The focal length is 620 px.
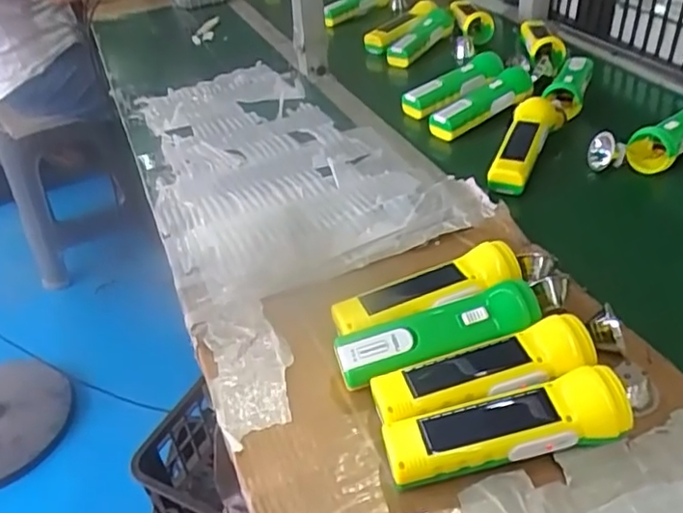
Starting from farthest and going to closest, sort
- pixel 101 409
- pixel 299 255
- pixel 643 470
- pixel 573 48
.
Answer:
1. pixel 101 409
2. pixel 573 48
3. pixel 299 255
4. pixel 643 470

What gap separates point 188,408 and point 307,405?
519mm

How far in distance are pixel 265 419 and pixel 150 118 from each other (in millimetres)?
610

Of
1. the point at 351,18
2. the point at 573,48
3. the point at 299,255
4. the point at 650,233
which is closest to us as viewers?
the point at 299,255

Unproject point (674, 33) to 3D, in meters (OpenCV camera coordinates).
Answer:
(0.498, -0.334, 0.928)

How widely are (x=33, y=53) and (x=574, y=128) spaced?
4.105ft

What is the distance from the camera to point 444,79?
90.6 centimetres

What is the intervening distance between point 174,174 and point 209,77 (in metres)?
0.269

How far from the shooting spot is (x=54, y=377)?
1.439m

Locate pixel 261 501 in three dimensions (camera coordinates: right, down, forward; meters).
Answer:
(-0.054, 0.168, 0.425)

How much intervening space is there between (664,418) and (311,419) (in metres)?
0.257

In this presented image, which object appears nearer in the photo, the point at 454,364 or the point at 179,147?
the point at 454,364

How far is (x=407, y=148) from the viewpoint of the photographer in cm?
76.9

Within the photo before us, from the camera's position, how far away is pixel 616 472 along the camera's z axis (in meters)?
0.417

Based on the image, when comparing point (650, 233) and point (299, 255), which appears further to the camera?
point (650, 233)

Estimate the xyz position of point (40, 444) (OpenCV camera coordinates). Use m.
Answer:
(-0.723, 0.450, 1.489)

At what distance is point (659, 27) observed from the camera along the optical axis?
95.9 centimetres

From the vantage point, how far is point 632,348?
0.502m

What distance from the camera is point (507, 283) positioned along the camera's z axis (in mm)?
507

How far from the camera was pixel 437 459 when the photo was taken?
0.407m

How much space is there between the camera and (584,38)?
1.039 meters

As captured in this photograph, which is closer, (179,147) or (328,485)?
(328,485)

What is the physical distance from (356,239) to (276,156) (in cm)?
24.0
